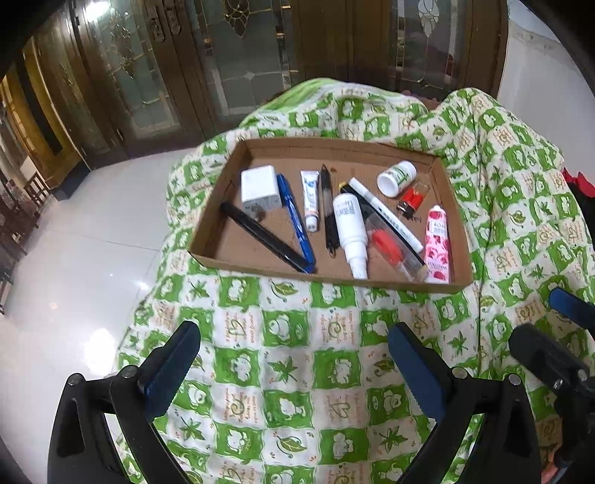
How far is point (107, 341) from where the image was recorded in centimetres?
66.9

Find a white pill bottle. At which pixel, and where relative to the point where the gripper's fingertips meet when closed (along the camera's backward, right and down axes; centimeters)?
[396,178], offset (-12.1, 12.7, -13.0)

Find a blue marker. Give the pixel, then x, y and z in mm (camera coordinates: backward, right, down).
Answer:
[296, 222], at (-258, 2, -37)

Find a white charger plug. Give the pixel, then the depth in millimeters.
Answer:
(259, 187), 265 millimeters

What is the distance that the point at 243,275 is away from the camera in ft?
0.78

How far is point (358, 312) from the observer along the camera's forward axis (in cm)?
21.4

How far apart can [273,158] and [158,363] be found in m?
0.33

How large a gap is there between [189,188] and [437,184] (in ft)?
1.29

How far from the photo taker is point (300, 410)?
16.8 cm

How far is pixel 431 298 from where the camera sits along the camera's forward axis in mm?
215

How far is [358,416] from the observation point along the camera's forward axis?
0.16 m

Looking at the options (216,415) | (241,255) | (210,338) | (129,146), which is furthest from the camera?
(129,146)

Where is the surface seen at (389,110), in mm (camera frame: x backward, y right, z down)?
(-269, 142, -216)

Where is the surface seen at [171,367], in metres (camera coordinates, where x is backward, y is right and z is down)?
(-0.069, -0.046, 0.042)

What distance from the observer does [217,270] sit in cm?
24.4

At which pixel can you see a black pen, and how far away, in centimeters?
(262, 236), 24.8 centimeters

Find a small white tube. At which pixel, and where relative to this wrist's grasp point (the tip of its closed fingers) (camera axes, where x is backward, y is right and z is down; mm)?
(311, 200), offset (-138, 20, -100)

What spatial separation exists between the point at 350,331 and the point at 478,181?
0.29 meters

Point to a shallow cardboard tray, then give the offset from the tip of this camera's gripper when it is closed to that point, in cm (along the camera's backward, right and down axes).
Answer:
(452, 209), offset (-10.0, 19.7, -9.2)

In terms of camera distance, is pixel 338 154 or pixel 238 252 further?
pixel 338 154

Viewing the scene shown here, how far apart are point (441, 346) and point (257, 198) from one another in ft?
0.86

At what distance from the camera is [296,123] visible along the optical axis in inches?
12.05

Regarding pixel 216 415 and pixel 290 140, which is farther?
pixel 290 140
